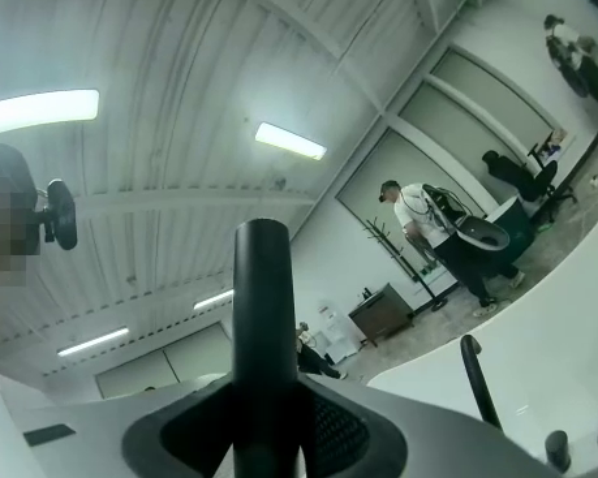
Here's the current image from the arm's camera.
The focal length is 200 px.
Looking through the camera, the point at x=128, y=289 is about 6.5 feet away.
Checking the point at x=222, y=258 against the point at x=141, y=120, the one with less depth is the point at x=141, y=120.
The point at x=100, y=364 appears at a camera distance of 7.1 feet.
